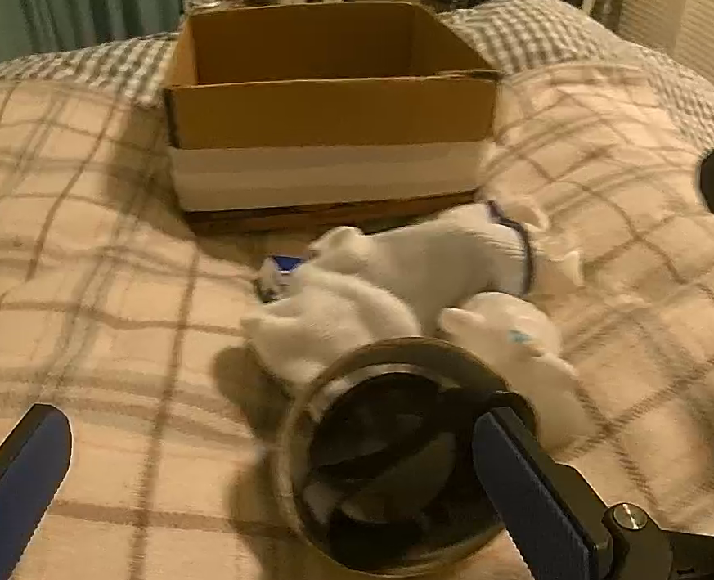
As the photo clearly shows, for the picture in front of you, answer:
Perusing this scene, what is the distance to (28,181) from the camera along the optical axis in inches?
10.74

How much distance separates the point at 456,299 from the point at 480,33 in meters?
0.425

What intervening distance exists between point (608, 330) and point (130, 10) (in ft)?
7.946

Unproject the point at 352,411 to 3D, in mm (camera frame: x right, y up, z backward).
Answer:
(-1, -34, -138)

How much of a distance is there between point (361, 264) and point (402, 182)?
0.146 metres

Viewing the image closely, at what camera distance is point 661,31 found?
6.834 feet

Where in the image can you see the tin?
(392, 458)

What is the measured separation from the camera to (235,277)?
10.85 inches

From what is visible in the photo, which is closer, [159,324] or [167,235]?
[159,324]

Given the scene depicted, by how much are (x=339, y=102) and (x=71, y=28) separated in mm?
2304

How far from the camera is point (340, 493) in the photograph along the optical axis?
0.134 m

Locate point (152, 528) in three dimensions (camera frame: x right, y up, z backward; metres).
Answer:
(-0.061, -0.076, -0.135)

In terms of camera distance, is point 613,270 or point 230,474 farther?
point 613,270

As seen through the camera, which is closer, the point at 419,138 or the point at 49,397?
the point at 49,397

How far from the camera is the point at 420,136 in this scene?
12.26 inches

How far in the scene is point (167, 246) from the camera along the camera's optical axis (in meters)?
0.276

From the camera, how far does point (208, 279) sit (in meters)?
0.256

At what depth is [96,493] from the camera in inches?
5.38
